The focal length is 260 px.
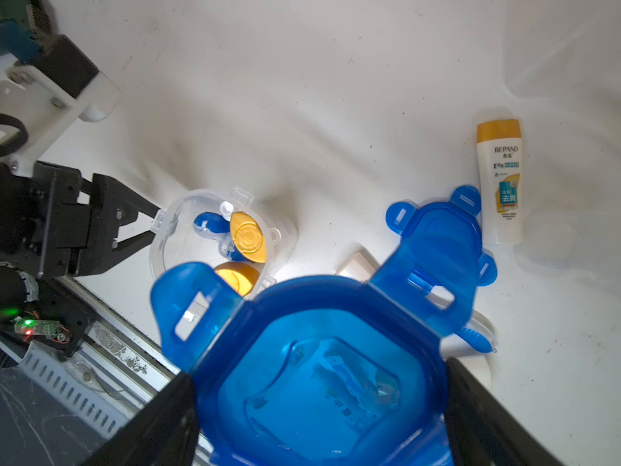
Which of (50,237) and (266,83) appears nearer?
(50,237)

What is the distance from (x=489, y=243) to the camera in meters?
0.278

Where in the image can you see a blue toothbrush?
(202, 221)

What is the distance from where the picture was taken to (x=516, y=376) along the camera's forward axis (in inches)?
11.44

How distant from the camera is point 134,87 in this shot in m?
0.313

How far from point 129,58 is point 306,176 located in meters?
0.250

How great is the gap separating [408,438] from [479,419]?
25mm

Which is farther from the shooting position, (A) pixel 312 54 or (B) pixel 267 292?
(A) pixel 312 54

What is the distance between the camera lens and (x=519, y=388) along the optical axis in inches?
11.44

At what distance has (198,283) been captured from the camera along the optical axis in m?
0.083

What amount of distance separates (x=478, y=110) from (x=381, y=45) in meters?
0.128

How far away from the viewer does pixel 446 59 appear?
0.283 m

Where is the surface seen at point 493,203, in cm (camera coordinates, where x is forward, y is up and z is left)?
(26.5, 2.9, -19.0)

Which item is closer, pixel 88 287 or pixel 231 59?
pixel 231 59

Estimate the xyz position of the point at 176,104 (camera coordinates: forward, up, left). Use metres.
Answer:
(0.310, 0.142, 0.158)

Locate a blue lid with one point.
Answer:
(300, 322)

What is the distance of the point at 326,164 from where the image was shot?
0.977 feet

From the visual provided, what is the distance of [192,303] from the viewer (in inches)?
3.27

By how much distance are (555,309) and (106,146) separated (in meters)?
0.550
